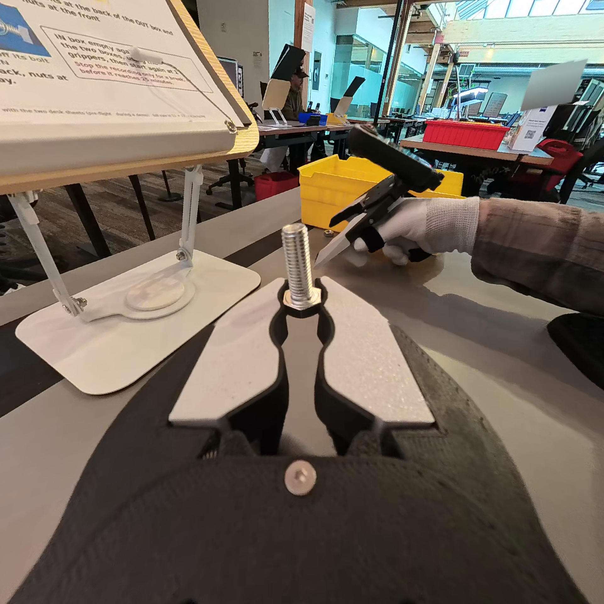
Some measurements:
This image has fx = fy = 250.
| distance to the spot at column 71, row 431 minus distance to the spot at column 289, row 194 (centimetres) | -49.6 |
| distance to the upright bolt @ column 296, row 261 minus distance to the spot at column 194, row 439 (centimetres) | 3.8 |
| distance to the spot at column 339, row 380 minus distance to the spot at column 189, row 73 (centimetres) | -18.4 |
